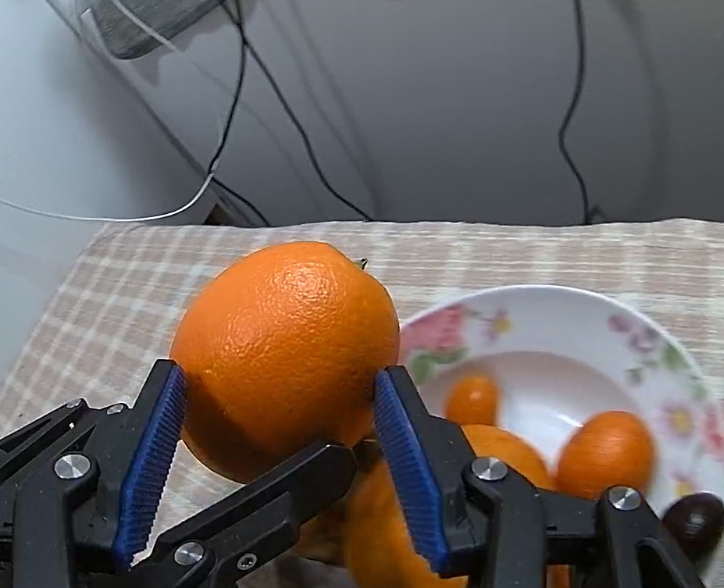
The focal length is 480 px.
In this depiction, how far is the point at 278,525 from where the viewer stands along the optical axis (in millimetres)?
99

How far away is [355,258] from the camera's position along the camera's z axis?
0.29 metres

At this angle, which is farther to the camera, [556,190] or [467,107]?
[556,190]

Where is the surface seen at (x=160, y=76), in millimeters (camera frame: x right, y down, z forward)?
(-216, -240, 458)

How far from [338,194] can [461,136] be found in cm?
18.4

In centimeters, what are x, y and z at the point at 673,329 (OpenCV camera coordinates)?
(14.2, 1.8, 18.4)

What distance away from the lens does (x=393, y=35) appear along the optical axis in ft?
1.09

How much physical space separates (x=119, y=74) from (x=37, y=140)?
0.13 metres

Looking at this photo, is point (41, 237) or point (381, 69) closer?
point (381, 69)

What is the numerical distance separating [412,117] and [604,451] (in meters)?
0.34

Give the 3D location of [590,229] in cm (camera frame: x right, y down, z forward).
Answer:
(12.3, -3.1, 23.4)

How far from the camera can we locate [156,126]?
538 millimetres

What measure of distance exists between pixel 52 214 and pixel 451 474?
507 mm

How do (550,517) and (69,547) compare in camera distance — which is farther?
(550,517)

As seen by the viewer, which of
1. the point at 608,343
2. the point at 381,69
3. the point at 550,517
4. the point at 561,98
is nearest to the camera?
the point at 550,517

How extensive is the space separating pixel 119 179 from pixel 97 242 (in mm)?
98

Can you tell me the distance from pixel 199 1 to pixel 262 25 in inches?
2.42

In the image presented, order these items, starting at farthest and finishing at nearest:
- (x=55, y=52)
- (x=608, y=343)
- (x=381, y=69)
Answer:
(x=55, y=52)
(x=381, y=69)
(x=608, y=343)

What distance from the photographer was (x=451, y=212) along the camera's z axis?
19.51 inches

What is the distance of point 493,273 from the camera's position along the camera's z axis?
24.3 centimetres

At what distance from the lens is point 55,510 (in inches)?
2.31

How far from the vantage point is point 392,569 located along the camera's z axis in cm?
12.5

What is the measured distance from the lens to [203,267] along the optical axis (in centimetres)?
34.3
